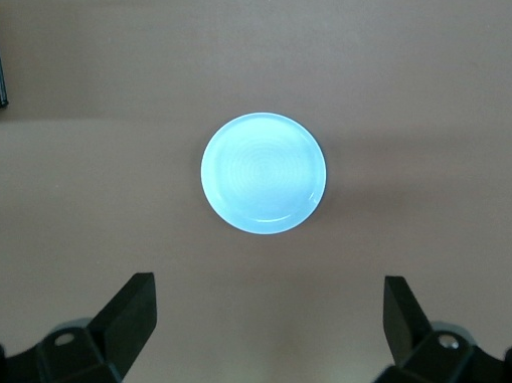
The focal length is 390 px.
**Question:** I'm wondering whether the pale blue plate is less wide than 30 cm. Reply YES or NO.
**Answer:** YES

